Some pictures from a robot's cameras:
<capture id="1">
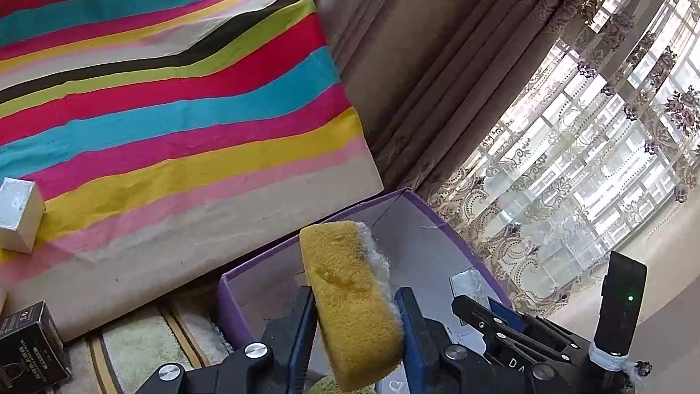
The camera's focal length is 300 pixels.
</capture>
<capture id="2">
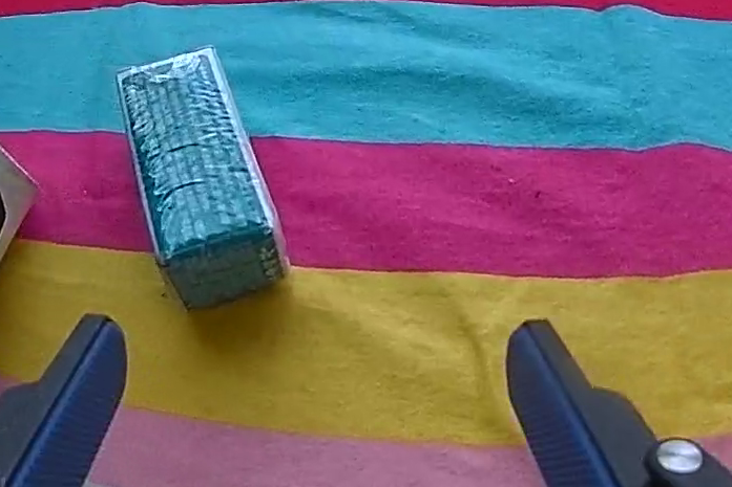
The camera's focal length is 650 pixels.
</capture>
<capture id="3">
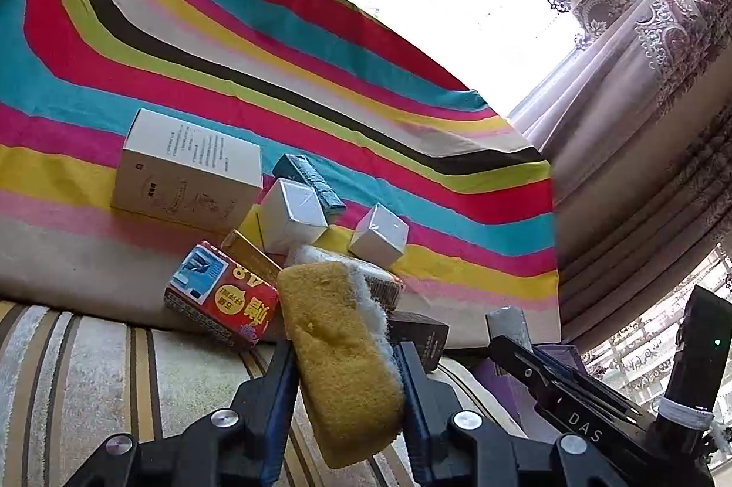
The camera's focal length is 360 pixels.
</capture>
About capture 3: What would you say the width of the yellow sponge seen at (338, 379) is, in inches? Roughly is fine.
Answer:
Best guess: 1 inch.
